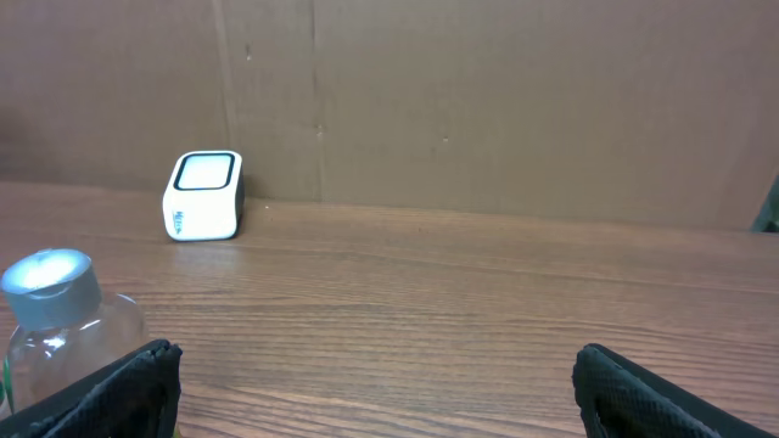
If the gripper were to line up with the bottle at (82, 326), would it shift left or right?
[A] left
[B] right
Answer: A
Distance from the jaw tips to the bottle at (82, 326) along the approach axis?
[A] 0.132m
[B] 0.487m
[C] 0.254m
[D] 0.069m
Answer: D
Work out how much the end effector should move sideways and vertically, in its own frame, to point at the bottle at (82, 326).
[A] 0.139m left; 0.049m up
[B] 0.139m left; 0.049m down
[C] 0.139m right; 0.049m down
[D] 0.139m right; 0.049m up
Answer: B
